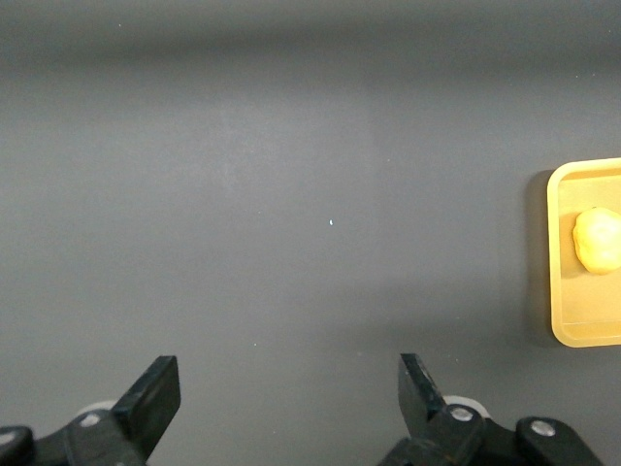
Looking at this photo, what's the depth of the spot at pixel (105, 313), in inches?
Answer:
Looks like 22.9 inches.
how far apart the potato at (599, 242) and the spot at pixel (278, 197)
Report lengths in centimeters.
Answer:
Roughly 44.5 centimeters in a straight line.
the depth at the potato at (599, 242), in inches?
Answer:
It's about 19.8 inches away.
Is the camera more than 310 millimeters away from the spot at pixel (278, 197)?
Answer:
Yes.
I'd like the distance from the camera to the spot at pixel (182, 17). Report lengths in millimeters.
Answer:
The depth is 537 millimeters.
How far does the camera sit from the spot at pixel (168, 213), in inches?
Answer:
Somewhere near 22.2 inches.
